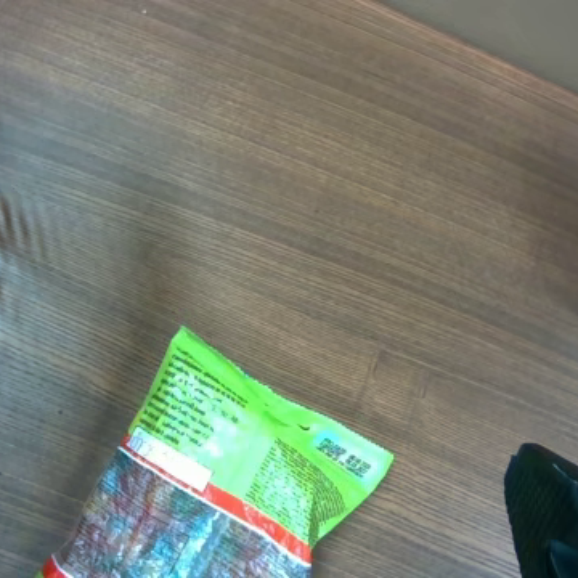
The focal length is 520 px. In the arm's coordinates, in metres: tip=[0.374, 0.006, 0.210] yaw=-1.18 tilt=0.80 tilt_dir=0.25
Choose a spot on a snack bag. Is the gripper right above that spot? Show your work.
Snack bag: at (240, 474)
Spot straight below the gripper: (194, 471)
Gap right in the image ≈ 0.024 m
Gap up in the image ≈ -0.001 m
Image right, in the arm's axes = (cos(yaw), sin(yaw)) = (cos(-1.18), sin(-1.18)) = (0.381, -0.925)
Image up, in the arm's axes = (-sin(yaw), cos(yaw)) = (0.925, 0.381)
Move = gap right × image right + gap up × image up = 0.024 × (0.381, -0.925) + (-0.001) × (0.925, 0.381) = (0.008, -0.023) m
Goal = tip + move = (0.374, 0.006) + (0.008, -0.023) = (0.382, -0.017) m
Length of the move = √(0.008² + (-0.023)²) = 0.024 m
Lined up (within 0.02 m)? 0.024 ≥ 0.02, so no
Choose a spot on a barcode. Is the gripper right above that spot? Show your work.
Barcode: at (357, 466)
Spot straight below the gripper: (194, 471)
Gap right in the image ≈ 0.091 m
Gap up in the image ≈ 0.003 m
Image right, in the arm's axes = (cos(yaw), sin(yaw)) = (cos(-1.18), sin(-1.18)) = (0.381, -0.925)
Image up, in the arm's axes = (-sin(yaw), cos(yaw)) = (0.925, 0.381)
Move = gap right × image right + gap up × image up = 0.091 × (0.381, -0.925) + 0.003 × (0.925, 0.381) = (0.037, -0.083) m
Goal = tip + move = (0.374, 0.006) + (0.037, -0.083) = (0.411, -0.077) m
Length of the move = √(0.037² + (-0.083)²) = 0.091 m
Lined up (within 0.02 m)? 0.091 ≥ 0.02, so no
